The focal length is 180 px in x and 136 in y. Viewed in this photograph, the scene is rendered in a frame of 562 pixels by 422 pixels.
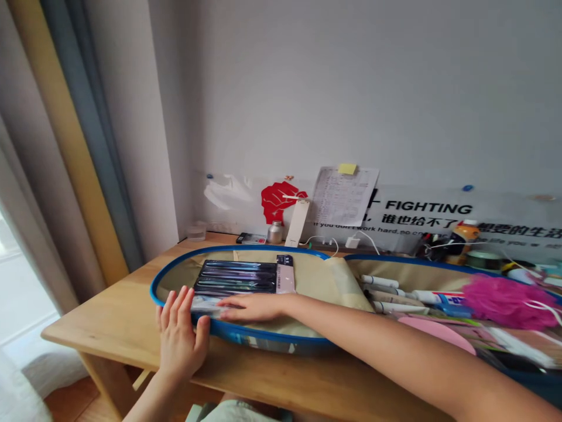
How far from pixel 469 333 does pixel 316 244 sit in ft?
1.635

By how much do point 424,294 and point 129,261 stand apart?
1.009 m

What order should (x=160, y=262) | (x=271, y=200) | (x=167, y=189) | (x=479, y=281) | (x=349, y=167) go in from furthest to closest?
(x=271, y=200) → (x=349, y=167) → (x=167, y=189) → (x=160, y=262) → (x=479, y=281)

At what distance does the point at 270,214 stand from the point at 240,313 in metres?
0.571

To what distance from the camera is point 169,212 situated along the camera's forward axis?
67.3 centimetres

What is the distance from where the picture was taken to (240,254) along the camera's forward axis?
21.39 inches

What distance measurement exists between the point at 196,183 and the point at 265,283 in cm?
65.7

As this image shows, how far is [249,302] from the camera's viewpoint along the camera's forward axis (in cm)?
33.4

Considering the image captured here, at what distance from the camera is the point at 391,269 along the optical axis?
1.867ft

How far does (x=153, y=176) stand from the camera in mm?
612

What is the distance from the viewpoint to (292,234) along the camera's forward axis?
79.0 cm

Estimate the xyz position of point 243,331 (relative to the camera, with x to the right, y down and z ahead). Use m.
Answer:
(-0.060, 0.253, 0.280)

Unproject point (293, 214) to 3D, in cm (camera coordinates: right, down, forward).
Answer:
(5.0, 1.9, 79.1)

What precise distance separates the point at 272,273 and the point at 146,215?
575 millimetres

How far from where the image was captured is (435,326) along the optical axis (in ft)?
1.228

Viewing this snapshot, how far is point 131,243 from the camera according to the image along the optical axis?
2.230 ft

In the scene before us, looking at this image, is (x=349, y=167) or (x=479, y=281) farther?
(x=349, y=167)

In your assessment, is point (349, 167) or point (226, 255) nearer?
point (226, 255)

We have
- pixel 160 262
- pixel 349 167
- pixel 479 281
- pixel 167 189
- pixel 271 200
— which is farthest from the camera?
pixel 271 200

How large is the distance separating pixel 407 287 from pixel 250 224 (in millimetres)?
668

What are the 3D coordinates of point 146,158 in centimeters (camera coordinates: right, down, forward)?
(-46.6, -24.0, 58.8)

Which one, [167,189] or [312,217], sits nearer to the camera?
[167,189]

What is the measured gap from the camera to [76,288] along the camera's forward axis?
20.72 inches
